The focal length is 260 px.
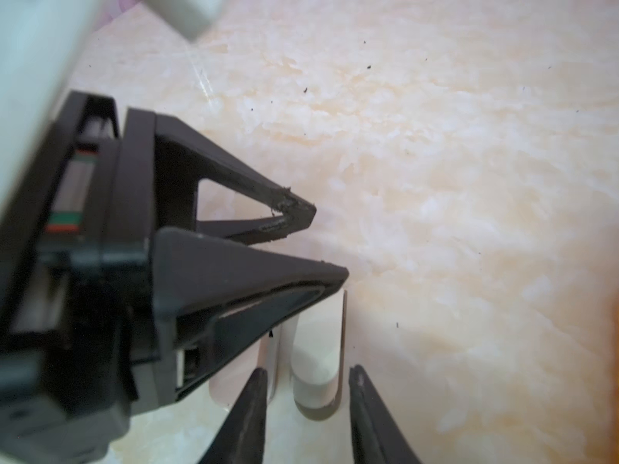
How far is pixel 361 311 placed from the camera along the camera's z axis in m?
0.171

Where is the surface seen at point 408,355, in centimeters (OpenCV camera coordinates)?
(5.9, 6.9, 15.6)

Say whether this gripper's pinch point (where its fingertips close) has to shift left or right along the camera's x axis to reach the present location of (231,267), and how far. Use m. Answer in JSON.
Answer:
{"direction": "left", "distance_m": 0.020}

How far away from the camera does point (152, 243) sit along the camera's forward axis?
0.209 ft

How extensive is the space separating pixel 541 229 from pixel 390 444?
200 millimetres

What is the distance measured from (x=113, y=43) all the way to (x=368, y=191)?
48.4 cm

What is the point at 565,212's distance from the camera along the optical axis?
0.632 ft

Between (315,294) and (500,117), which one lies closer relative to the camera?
(315,294)

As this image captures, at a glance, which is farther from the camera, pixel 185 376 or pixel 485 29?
pixel 485 29

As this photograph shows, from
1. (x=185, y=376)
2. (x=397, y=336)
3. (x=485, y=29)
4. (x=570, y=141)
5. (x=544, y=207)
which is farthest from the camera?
(x=485, y=29)

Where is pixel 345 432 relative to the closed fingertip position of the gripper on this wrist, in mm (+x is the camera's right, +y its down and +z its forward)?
(22, 50, 45)

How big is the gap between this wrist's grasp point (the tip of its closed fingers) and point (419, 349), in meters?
0.094

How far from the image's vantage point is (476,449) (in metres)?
0.132

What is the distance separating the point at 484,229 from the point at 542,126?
129 mm

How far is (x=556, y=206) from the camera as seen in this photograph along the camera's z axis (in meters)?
0.196

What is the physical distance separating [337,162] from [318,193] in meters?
0.036

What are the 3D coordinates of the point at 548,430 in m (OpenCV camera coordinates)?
(0.121, 0.094, 0.133)

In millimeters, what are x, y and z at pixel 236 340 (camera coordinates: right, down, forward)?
(-28, 40, 101)

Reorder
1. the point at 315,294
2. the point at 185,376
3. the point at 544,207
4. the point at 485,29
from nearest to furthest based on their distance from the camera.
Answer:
the point at 185,376
the point at 315,294
the point at 544,207
the point at 485,29

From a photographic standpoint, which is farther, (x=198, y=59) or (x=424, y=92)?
(x=198, y=59)

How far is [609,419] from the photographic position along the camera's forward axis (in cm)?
13.3

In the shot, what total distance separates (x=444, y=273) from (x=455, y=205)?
0.057 meters

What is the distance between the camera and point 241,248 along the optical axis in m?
0.080

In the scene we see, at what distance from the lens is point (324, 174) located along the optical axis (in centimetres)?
23.4

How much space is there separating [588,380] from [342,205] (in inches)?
6.76

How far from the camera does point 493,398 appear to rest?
14.1 centimetres

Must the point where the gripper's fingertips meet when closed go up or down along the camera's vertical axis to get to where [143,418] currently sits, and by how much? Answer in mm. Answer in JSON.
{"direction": "down", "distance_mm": 52}
